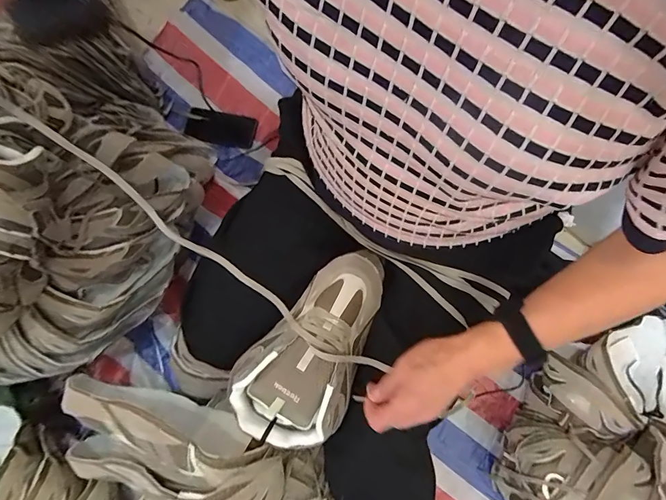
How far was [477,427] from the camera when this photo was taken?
760 millimetres

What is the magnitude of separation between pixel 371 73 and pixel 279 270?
32.9cm

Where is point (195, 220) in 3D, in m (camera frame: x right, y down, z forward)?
(-0.289, -0.063, 0.870)

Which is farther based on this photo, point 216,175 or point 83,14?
point 216,175

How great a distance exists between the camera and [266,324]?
20.30 inches

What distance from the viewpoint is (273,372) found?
0.459m

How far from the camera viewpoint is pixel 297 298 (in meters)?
0.522

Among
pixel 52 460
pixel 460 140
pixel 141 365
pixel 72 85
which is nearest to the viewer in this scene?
pixel 460 140

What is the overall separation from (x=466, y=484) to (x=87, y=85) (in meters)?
1.036

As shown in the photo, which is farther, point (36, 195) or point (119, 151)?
point (119, 151)

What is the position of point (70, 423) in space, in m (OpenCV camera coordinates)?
(-0.511, 0.343, 0.828)

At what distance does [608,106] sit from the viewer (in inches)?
7.03

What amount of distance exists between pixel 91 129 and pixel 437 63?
0.686 metres

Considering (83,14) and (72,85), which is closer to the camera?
(83,14)

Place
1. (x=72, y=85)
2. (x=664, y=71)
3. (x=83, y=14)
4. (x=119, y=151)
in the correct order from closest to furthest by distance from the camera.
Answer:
(x=664, y=71) < (x=83, y=14) < (x=119, y=151) < (x=72, y=85)

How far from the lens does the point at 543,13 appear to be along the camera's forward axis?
6.26 inches

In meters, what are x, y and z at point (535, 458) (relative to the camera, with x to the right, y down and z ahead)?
(0.329, 0.338, 0.592)

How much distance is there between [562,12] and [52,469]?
753mm

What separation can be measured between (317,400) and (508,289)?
26.9 cm

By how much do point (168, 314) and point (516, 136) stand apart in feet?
2.704

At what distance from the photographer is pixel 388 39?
0.213 m

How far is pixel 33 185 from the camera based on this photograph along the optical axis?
48.4cm

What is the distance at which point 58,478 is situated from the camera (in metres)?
0.569
